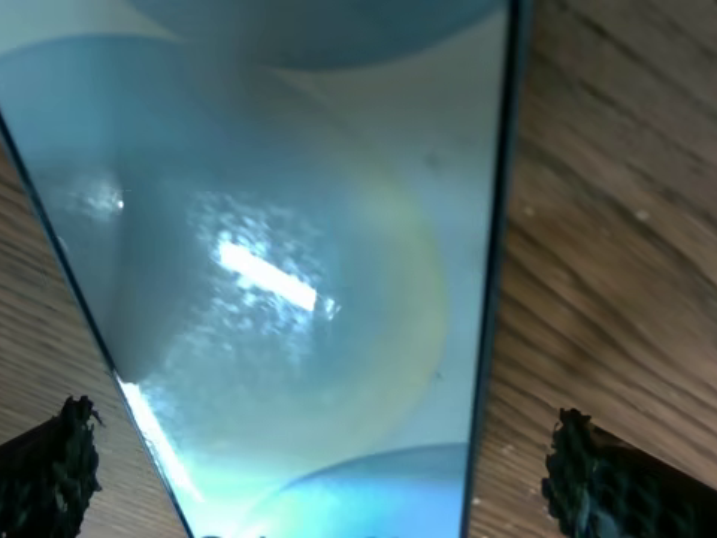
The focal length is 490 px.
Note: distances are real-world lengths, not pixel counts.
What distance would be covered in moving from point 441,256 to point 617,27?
4.3 cm

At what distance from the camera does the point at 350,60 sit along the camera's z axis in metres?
0.070

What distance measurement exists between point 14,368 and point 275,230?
7.7cm

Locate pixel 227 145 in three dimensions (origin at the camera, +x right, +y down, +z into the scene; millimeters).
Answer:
(-21, -20, 76)

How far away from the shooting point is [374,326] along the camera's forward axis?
0.094m

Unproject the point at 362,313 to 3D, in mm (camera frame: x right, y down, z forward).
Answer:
(1, 8, 93)

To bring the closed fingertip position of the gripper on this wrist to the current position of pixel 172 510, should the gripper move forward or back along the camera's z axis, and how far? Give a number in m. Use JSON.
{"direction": "forward", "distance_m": 0.043}

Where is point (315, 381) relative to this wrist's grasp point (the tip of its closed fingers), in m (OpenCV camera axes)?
(-0.002, -0.010, 0.006)

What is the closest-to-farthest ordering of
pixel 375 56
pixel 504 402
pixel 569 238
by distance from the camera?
pixel 375 56
pixel 569 238
pixel 504 402

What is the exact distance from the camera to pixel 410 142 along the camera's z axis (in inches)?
3.02

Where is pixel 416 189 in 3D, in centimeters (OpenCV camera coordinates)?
(0.9, -1.3, 8.1)

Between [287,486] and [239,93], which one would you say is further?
[287,486]

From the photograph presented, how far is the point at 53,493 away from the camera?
0.258 ft

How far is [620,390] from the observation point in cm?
11.2

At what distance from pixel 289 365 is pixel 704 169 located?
82 mm

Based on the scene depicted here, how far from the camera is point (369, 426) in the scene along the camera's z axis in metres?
0.108

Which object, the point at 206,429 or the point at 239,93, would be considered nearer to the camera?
the point at 239,93

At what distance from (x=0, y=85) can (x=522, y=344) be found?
106mm

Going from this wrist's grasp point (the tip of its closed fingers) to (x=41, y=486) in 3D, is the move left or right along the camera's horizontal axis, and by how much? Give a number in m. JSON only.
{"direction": "left", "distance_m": 0.045}

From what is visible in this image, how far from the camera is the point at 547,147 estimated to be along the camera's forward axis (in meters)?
0.082

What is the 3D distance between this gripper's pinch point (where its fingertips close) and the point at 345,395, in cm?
1.2

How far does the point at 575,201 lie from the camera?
0.087 meters

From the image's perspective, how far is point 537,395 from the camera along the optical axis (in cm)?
11.2

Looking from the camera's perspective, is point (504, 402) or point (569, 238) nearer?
point (569, 238)

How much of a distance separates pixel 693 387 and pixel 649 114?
0.218ft

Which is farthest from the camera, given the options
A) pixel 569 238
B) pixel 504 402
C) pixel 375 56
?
pixel 504 402

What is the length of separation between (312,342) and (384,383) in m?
0.018
